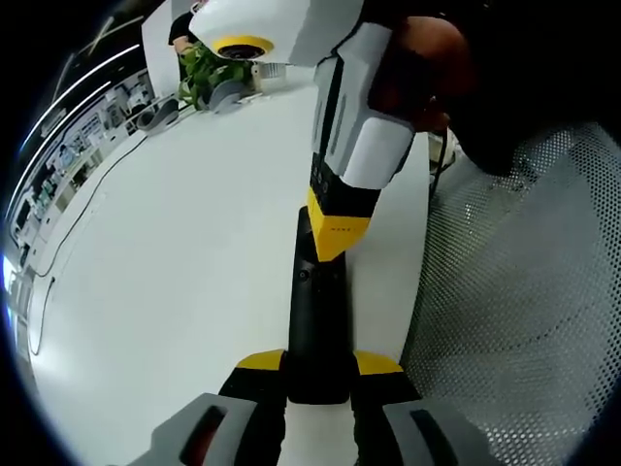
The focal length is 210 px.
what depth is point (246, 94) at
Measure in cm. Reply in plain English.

About 42.1 centimetres.

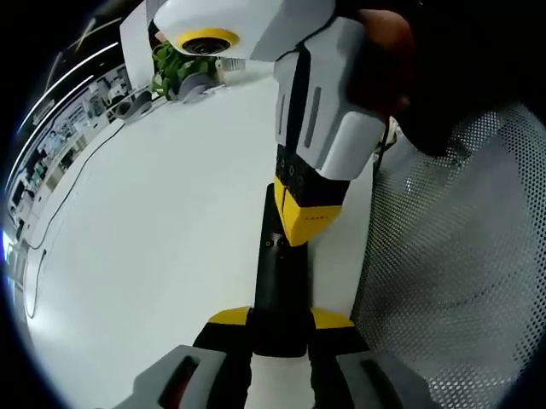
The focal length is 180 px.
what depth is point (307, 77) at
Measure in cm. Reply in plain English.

About 7.1 centimetres.

